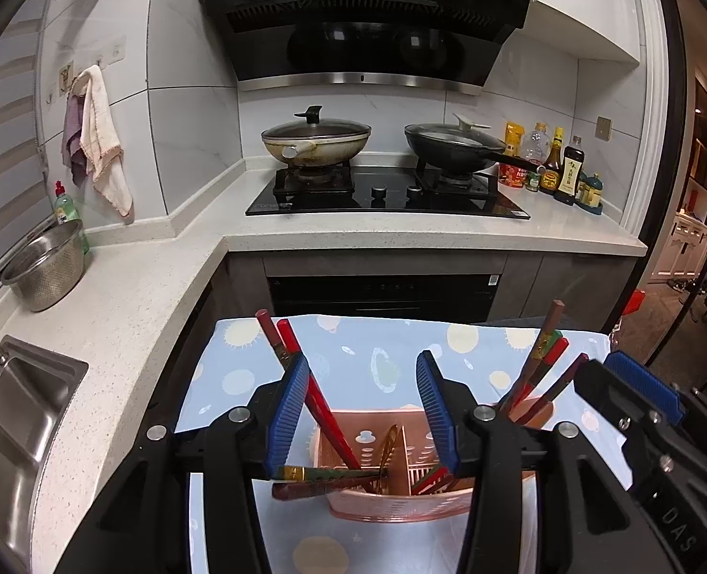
How far away does point (367, 437) sit from the point where this was shot?
Looks like 21.4 centimetres.
Pick the nearer of point (462, 391) and point (229, 129).
Point (462, 391) is nearer the lens.
Who's closer to the camera, point (392, 445) or point (468, 340)?
Point (392, 445) is nearer the lens.
Depth estimate for point (289, 339), please.
16.7 centimetres or so.
I want to know how far point (212, 174) is from the camera.
That's 79.1 centimetres.
